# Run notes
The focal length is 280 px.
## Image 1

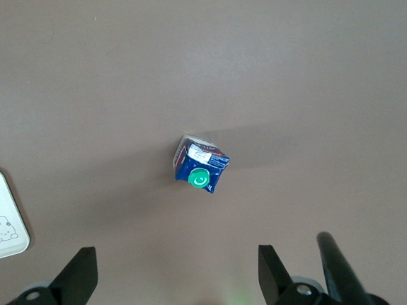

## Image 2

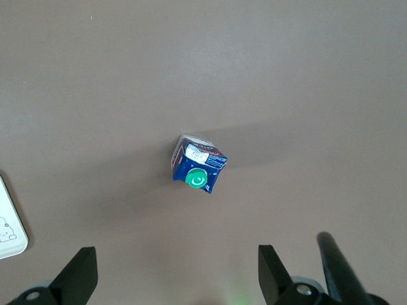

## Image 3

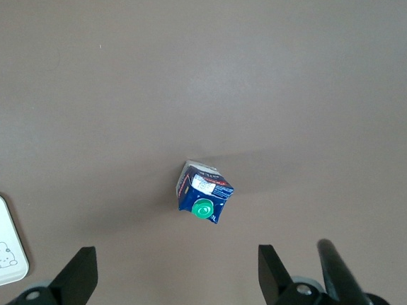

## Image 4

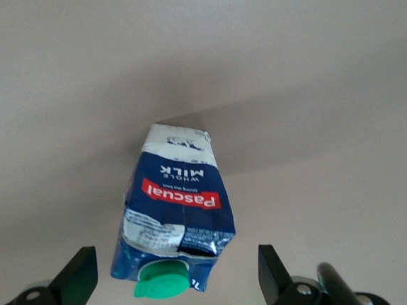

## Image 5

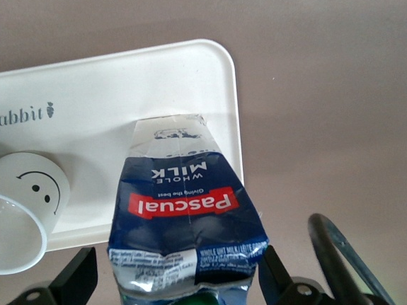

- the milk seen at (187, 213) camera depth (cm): 13.6
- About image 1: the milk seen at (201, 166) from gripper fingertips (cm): 27.9
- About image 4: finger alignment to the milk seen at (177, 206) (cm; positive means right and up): [-0.1, 2.0]
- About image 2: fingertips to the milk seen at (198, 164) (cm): 27.4
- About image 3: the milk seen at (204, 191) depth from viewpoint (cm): 43.1
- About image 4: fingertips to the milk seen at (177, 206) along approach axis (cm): 2.2
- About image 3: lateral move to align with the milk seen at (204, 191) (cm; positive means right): 2.7
